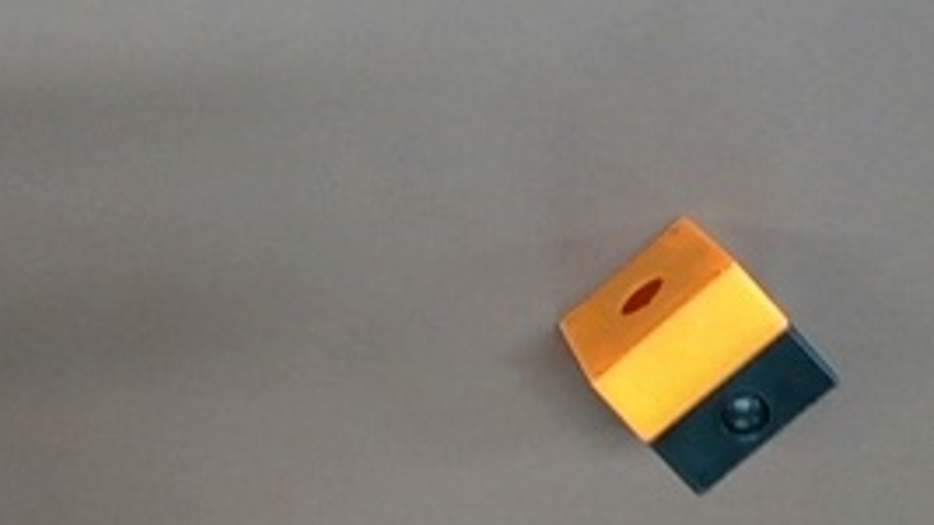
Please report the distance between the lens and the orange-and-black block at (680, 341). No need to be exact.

Approximately 51 centimetres.

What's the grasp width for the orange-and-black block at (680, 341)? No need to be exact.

About 9 centimetres across.

